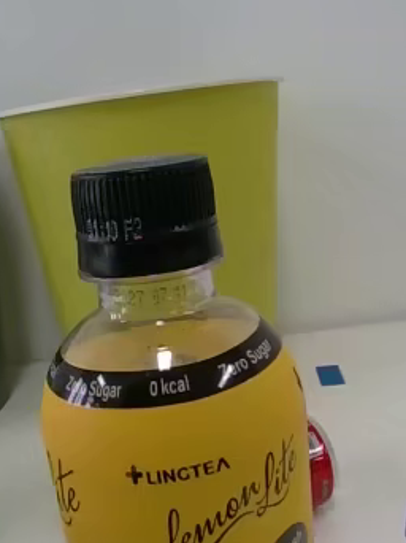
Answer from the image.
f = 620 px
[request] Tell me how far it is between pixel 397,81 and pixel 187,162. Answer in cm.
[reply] approx 47.0 centimetres
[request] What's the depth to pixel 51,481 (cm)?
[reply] 39.4 centimetres from the camera.
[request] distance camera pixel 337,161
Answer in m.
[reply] I'd estimate 0.563 metres.
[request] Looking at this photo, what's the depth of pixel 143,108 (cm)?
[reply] 36.7 centimetres from the camera.
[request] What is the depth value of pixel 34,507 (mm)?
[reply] Pixel 34,507 sits about 367 millimetres away.
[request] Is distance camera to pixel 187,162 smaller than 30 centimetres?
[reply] yes
